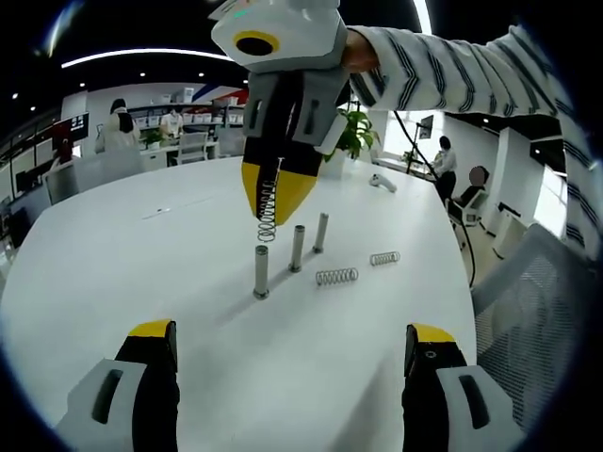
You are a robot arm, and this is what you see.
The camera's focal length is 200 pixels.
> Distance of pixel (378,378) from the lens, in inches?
4.9 in
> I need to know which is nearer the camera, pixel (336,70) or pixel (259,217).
Pixel (336,70)
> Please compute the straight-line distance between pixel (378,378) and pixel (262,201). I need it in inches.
7.1 in
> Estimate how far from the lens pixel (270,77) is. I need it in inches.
4.8 in
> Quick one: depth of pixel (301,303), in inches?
7.8 in
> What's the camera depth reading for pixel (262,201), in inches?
6.3 in
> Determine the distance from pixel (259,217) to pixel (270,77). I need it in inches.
4.7 in
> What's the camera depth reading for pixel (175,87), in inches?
148.7 in
